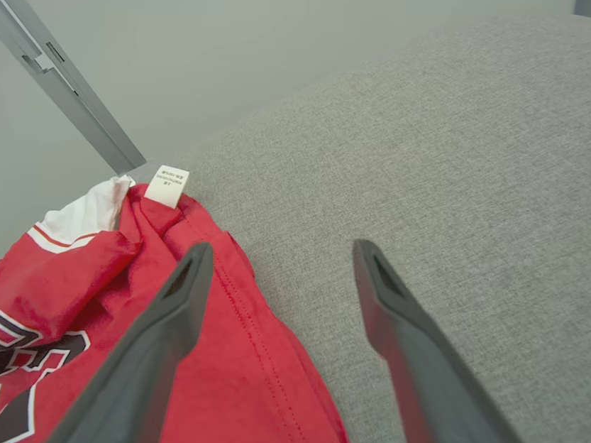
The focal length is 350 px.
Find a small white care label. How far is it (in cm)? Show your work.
Position in the image: (167, 184)
Endpoints: (159, 202), (173, 168)
Size in the image = sqrt((173 - 159)^2 + (202 - 168)^2) = 37 px
Actual size: about 3.0 cm
Depth = focal length * actual size / size in the image = 350 * 3.0 / 37 = 28.4 cm
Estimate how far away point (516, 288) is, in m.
0.160
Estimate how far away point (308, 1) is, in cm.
59.6
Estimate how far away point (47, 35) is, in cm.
56.4
